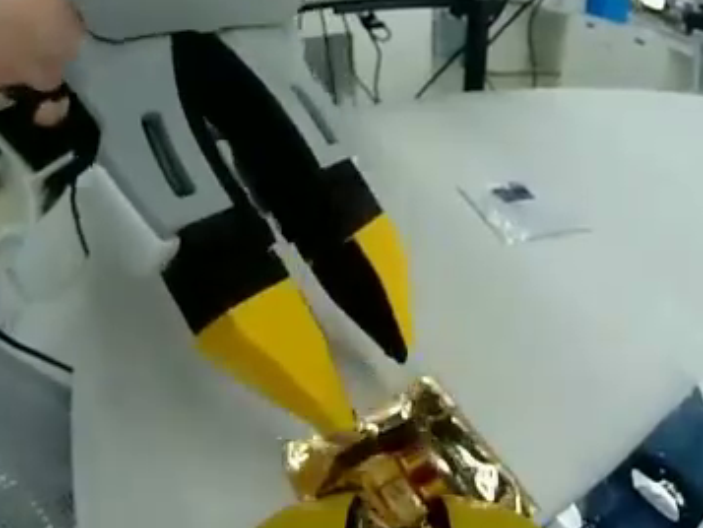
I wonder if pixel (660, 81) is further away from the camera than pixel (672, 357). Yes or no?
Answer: Yes.
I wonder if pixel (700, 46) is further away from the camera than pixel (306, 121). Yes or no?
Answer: Yes.
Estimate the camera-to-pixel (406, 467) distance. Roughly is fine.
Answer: Around 12 cm.
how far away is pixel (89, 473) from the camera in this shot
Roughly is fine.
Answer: Depth: 13 cm.
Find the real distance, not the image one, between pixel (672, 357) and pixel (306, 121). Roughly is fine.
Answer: Around 18 cm, point to point.
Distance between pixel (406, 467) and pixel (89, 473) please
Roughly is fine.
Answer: Around 13 cm.
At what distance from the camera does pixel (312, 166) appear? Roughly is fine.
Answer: About 13 cm from the camera.
